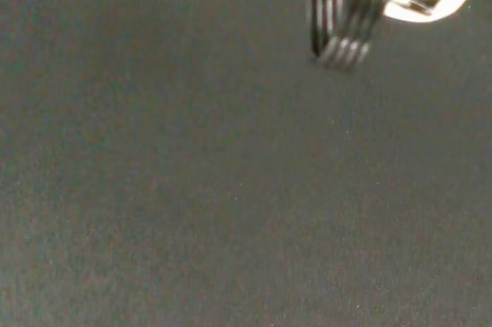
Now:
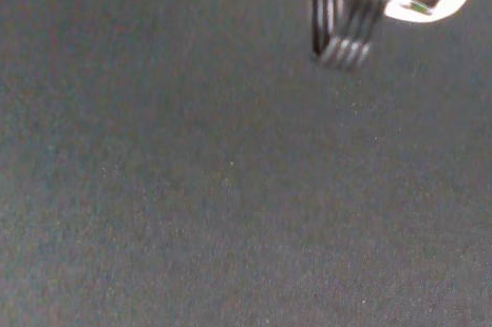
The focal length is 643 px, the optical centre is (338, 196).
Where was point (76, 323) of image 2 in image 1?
out of view
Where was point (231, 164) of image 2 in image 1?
[240, 184]
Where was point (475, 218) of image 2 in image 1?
[455, 231]
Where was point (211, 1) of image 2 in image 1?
[223, 44]
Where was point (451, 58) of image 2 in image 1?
[431, 92]
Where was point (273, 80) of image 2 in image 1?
[277, 112]
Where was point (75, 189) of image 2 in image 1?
[102, 208]
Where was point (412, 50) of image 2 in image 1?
[397, 85]
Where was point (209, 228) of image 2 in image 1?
[220, 242]
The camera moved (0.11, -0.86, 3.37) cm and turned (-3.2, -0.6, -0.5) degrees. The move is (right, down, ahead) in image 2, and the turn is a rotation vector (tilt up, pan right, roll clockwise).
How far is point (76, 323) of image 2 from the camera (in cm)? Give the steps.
Match in image 1: out of view, so can't triangulate
Depth ~ 25.3 cm
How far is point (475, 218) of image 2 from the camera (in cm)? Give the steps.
Match in image 1: (455, 231)
Lens distortion: small
Without the rotation = (455, 231) rotated by (3.2, 0.6, 0.5) degrees = (462, 196)
Shift in y = 196 - 218 = -22 px
Pixels from centre = 196 - 196 = 0 px
Depth = (focal length * move down - pixels from centre * move ahead) / shift = (643 * (-0.86) - 0 * 3.37) / (-22) = (-552.98 - 0) / (-22) = -552.98 / (-22) = 25.1 cm
